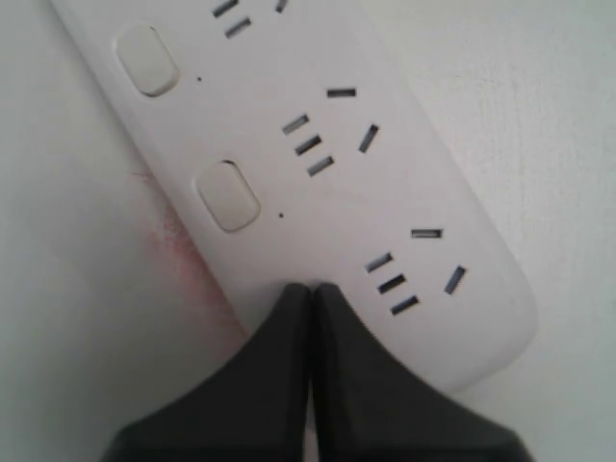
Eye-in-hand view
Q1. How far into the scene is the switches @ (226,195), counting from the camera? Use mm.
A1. Close to 123 mm.

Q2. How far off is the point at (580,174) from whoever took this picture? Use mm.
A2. Roughly 128 mm from the viewpoint.

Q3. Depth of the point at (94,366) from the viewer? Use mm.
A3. I'd estimate 145 mm.

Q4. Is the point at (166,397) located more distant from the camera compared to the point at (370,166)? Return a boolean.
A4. True

